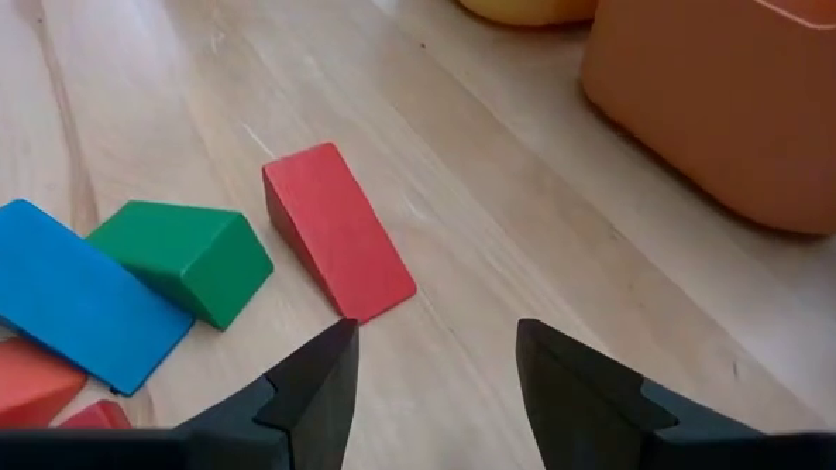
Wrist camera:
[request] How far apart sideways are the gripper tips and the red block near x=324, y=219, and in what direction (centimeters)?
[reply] left by 3.5 centimeters
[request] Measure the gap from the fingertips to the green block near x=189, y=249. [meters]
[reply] 0.082 meters
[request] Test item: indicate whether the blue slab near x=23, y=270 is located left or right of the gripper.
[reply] left
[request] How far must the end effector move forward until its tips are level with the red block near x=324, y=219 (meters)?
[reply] 0.059 meters
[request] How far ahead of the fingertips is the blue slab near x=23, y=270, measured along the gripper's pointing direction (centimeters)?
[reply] 2.4 centimeters
